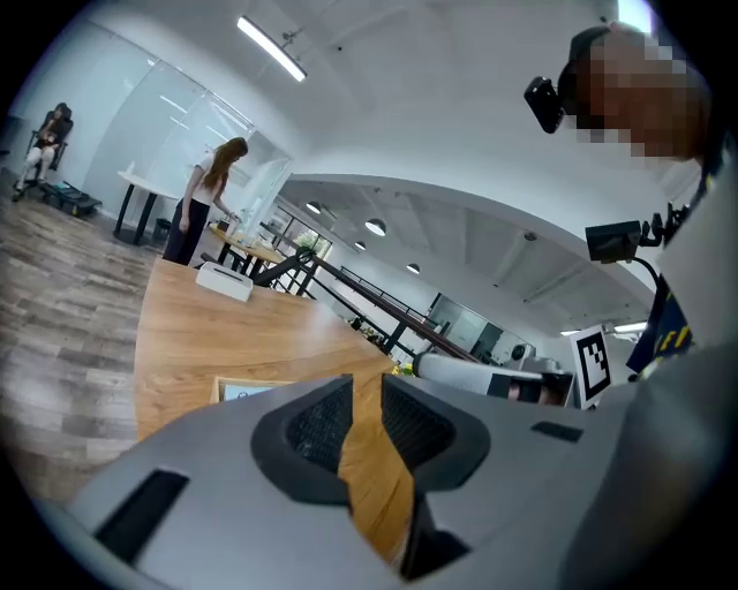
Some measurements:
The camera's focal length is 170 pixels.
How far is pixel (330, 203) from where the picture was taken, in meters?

approximately 5.856 meters

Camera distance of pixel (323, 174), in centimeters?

approximately 235.5 centimeters

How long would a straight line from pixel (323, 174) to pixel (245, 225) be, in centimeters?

approximately 187.0 centimeters

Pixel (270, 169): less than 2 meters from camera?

nope

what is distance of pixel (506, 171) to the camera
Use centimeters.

approximately 109.7 centimeters

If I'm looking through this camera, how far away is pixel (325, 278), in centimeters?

approximately 713.4 centimeters

